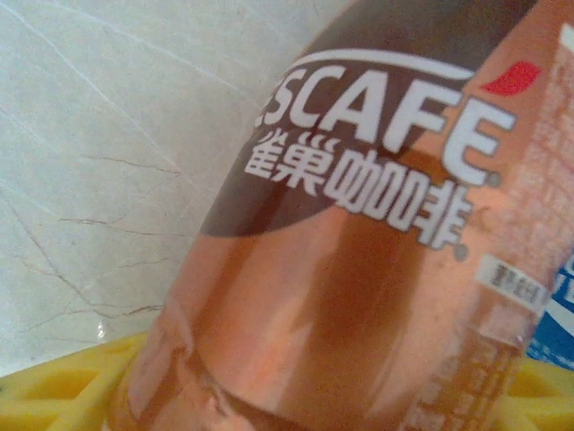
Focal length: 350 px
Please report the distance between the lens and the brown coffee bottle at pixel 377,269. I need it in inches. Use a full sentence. In this image, the depth of the brown coffee bottle at pixel 377,269 is roughly 1.8 inches.
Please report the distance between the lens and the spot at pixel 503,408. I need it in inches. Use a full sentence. In this image, the depth of the spot at pixel 503,408 is roughly 2.2 inches.
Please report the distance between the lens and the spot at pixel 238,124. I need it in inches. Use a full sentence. In this image, the depth of the spot at pixel 238,124 is roughly 3.6 inches.
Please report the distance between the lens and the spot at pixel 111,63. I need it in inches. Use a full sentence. In this image, the depth of the spot at pixel 111,63 is roughly 3.3 inches.
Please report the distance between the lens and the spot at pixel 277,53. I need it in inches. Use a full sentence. In this image, the depth of the spot at pixel 277,53 is roughly 3.5 inches.
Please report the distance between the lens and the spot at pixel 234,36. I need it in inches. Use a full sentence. In this image, the depth of the spot at pixel 234,36 is roughly 3.4 inches.
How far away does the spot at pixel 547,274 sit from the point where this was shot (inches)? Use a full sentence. The estimated depth of the spot at pixel 547,274 from the camera is 2.0 inches.
